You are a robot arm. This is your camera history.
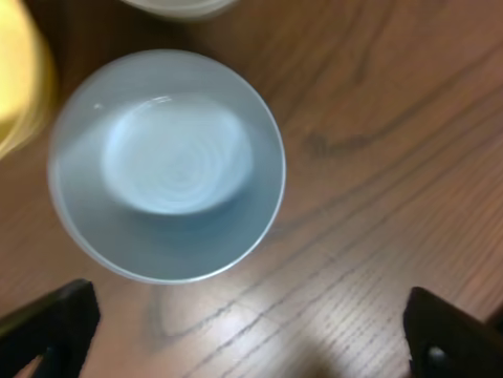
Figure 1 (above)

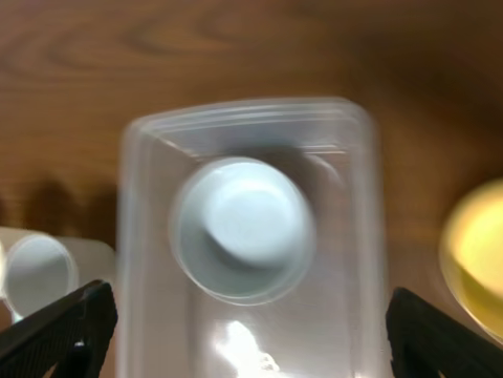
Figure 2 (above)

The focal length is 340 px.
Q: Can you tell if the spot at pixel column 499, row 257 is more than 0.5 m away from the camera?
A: no
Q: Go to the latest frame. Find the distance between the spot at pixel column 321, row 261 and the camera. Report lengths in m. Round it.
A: 0.32
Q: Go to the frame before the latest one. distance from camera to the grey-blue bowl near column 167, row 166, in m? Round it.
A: 0.22
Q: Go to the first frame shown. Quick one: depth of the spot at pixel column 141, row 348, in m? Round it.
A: 0.23
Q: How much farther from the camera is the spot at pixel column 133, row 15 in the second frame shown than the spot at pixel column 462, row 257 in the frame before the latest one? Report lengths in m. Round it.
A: 0.15
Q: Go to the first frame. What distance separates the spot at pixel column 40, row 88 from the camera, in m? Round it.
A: 0.18
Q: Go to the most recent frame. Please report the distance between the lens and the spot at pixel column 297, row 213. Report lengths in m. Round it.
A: 0.30
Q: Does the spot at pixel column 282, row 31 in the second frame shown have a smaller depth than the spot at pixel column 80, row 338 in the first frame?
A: no
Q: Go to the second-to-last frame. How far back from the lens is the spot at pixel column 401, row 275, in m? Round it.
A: 0.24
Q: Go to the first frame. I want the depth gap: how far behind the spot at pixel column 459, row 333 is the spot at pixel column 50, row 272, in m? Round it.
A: 0.15
